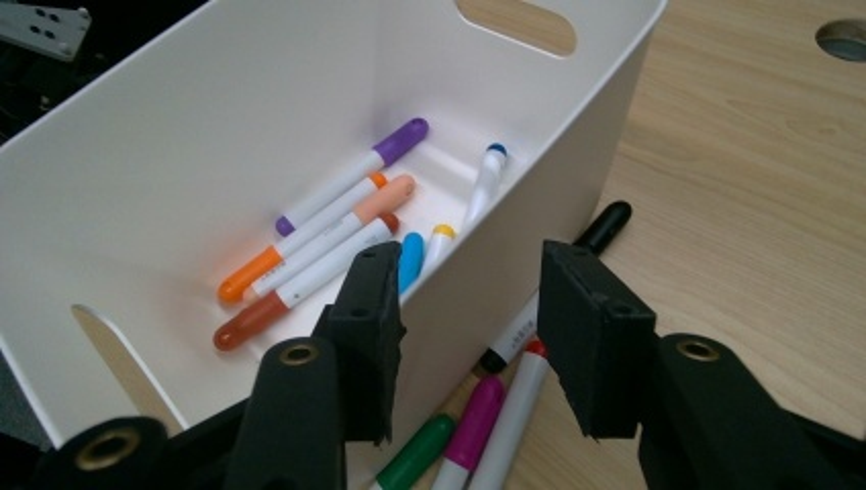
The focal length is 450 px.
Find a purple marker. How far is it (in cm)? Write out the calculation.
Position in the image: (405, 137)
Edge pixels: (278, 231), (425, 124)
Apparent span = sqrt((425 - 278)**2 + (231 - 124)**2) = 182 px
Physical span ~ 12.9 cm
Depth = focal length * physical span / apparent span = 450 * 12.9 / 182 = 31.9 cm
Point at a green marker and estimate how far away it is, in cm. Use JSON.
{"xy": [421, 450], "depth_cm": 22.1}
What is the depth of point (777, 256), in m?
0.257
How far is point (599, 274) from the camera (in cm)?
8.3
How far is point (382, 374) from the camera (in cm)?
7.4
